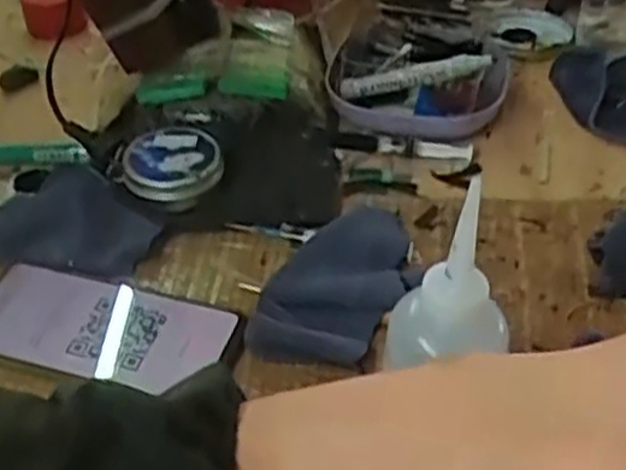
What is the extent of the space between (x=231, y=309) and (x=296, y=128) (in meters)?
0.173

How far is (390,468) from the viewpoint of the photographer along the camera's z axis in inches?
13.17

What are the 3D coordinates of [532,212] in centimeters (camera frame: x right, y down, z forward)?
(15.3, -1.5, 60.9)

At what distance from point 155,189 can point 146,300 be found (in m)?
0.088

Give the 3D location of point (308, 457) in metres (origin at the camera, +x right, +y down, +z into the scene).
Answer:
(-0.002, 0.088, 0.344)

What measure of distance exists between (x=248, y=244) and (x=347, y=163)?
117 millimetres

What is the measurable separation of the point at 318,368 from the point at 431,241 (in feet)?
0.458

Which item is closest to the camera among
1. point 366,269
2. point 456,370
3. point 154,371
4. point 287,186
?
point 456,370

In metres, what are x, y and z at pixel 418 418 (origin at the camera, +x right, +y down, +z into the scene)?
(0.040, 0.071, 0.336)

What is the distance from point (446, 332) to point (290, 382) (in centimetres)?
14.1

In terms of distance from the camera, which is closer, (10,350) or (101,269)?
(10,350)

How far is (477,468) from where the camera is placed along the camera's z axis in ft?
1.060

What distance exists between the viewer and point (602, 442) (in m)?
0.306

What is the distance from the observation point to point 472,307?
1.294ft

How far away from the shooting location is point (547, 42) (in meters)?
0.817

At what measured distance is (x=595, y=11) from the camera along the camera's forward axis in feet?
2.497

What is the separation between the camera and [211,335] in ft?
1.714

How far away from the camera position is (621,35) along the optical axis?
0.756 m

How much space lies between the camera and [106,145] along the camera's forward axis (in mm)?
627

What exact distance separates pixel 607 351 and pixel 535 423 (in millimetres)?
38

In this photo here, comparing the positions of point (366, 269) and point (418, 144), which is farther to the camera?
point (418, 144)

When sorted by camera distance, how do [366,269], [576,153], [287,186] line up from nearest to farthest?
[366,269], [287,186], [576,153]
